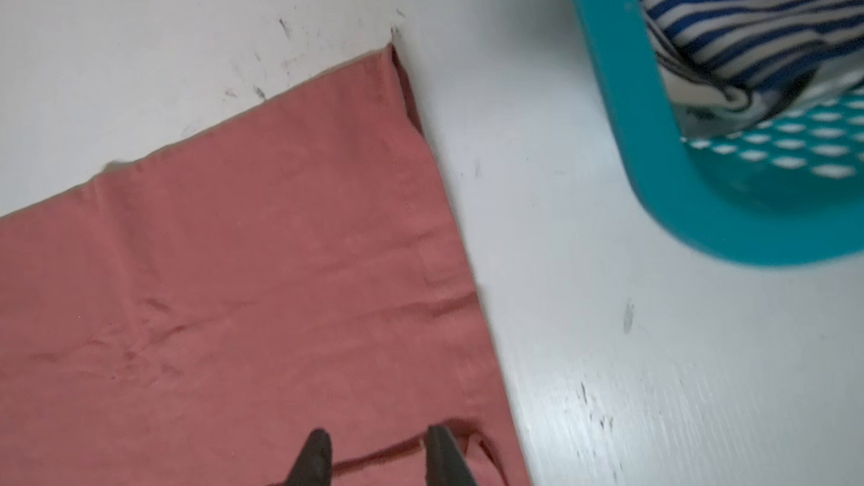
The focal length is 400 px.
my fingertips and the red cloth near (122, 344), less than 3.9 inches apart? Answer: no
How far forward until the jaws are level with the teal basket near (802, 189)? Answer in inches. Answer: 1.5 inches
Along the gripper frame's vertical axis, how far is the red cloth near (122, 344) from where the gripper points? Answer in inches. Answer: down by 3.6 inches
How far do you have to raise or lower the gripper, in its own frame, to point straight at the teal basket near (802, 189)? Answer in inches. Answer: up by 1.9 inches
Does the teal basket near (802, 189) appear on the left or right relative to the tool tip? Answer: right
